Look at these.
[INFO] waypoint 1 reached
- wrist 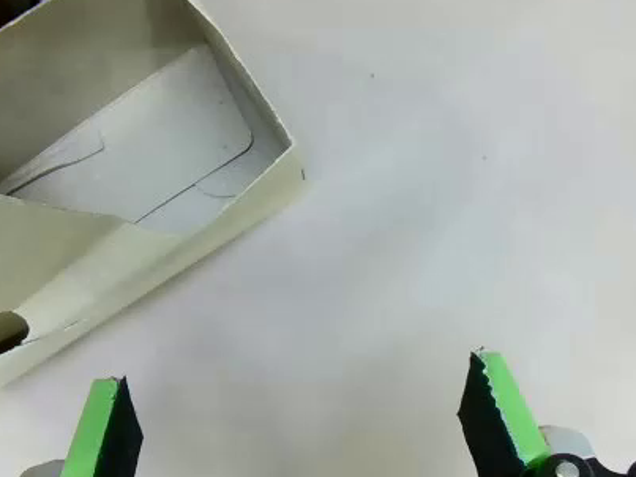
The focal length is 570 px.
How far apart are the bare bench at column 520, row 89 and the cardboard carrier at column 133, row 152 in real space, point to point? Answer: 18 centimeters
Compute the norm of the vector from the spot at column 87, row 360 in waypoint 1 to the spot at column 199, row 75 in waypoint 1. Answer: 14 centimeters
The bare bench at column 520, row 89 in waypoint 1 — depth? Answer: 24 centimeters
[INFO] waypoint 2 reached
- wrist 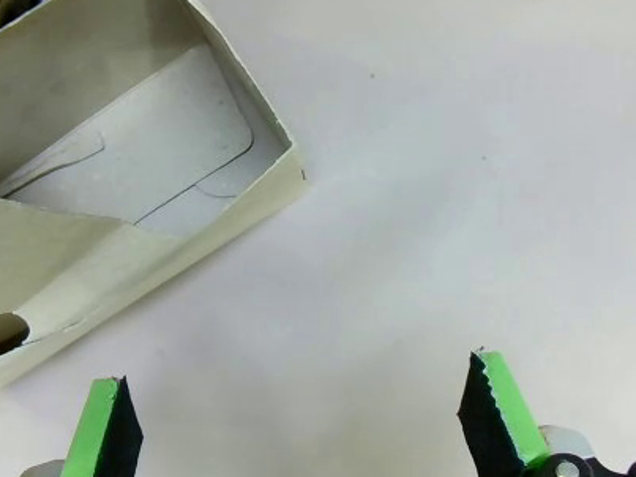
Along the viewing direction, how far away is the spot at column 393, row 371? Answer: 24 centimeters
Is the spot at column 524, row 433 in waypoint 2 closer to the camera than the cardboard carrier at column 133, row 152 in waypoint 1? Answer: Yes
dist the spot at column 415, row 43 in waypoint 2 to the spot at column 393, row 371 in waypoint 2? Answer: 14 centimeters
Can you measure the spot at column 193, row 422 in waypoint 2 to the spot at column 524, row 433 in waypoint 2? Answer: 17 centimeters
